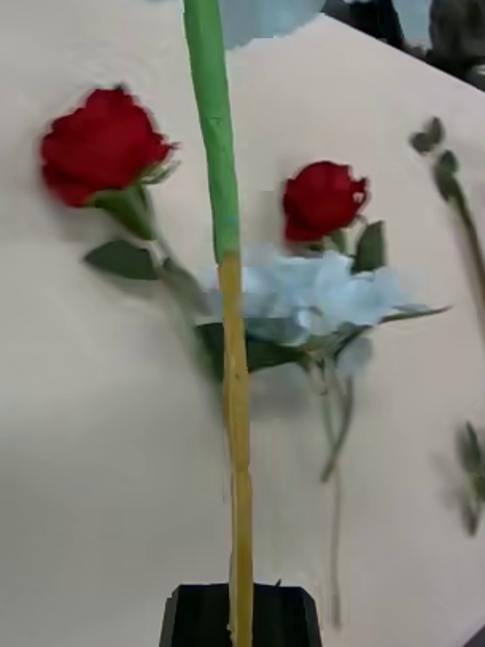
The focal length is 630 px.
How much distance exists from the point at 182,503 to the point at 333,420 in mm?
188

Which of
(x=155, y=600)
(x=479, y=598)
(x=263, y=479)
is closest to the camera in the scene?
(x=155, y=600)

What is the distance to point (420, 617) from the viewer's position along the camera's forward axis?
1.999ft

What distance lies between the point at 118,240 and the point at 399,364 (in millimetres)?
368

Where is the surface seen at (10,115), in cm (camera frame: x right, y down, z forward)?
(-15.9, -14.4, 42.1)

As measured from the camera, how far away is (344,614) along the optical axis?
0.537 meters

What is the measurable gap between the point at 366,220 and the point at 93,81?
35.1 centimetres

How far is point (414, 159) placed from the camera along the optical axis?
2.691 feet

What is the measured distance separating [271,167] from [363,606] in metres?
0.412

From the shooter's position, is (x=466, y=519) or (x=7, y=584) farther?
(x=466, y=519)

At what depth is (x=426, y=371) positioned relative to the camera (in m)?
0.717

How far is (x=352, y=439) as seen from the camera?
1.959 ft

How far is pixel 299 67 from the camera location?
0.680 metres

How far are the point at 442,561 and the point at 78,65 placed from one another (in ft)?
1.927

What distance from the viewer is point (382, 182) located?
0.747 m

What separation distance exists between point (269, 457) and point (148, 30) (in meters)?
0.379

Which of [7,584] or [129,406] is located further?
[129,406]

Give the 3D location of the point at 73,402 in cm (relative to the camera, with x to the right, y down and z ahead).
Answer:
(-10.9, 5.1, 40.9)

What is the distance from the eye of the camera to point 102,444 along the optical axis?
416 mm

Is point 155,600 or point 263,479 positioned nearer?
point 155,600

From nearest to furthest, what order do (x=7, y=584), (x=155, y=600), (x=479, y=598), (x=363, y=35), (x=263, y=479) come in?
(x=7, y=584) < (x=155, y=600) < (x=263, y=479) < (x=479, y=598) < (x=363, y=35)

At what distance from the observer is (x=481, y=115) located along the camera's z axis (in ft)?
3.357

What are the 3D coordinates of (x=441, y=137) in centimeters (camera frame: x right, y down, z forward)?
(28.2, -26.5, 86.9)
